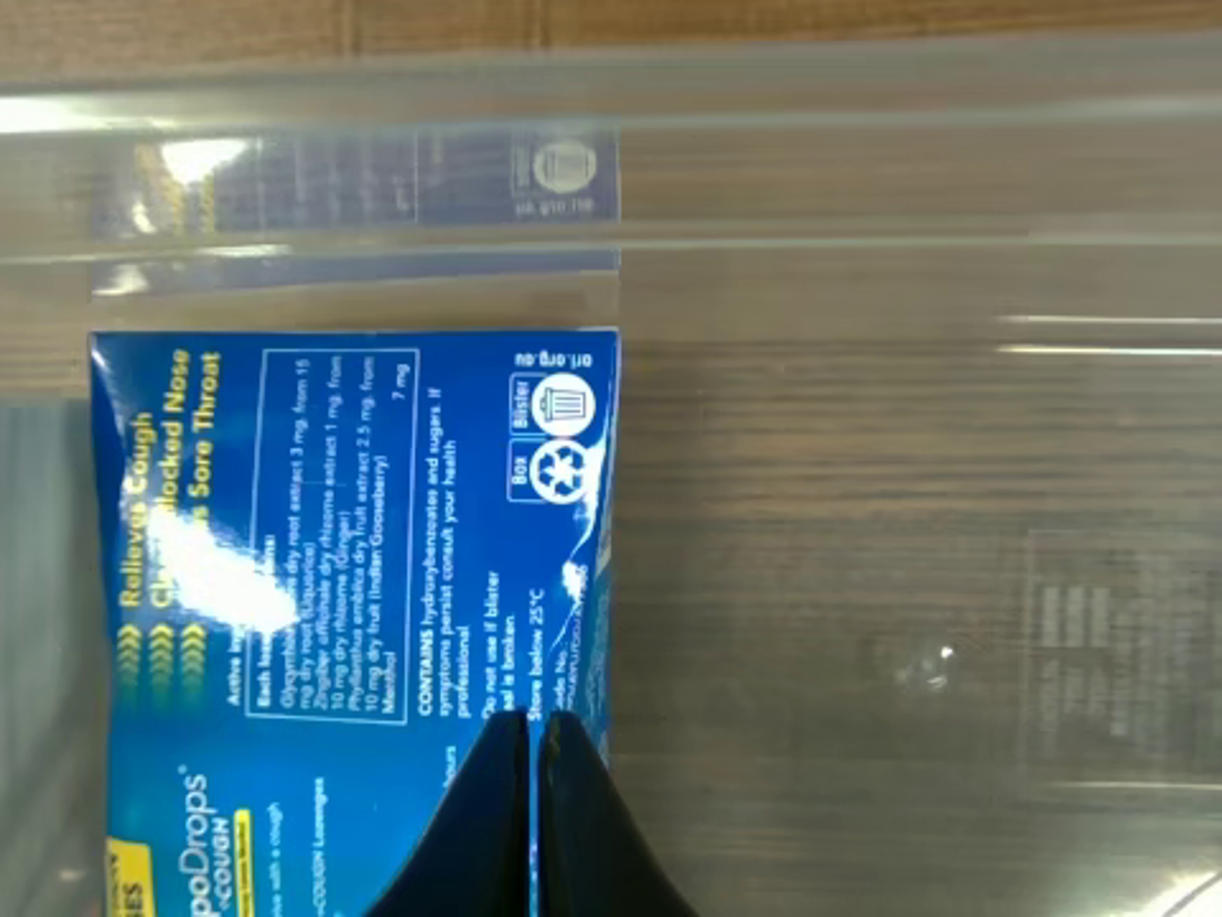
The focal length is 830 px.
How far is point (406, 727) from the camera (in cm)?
12.2
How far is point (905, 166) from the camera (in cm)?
14.8
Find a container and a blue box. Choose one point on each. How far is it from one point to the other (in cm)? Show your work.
Container: at (973, 289), depth ≈ 14.8 cm
Blue box: at (355, 594), depth ≈ 12.3 cm
Offset in the image plane ≈ 11.7 cm
Depth offset = 14.8 - 12.3 = 2.5 cm
Total distance = sqrt(offset in the image plane^2 + depth offset^2) = sqrt(11.7^2 + 2.5^2) = 12.0 cm
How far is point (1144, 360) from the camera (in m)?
0.145
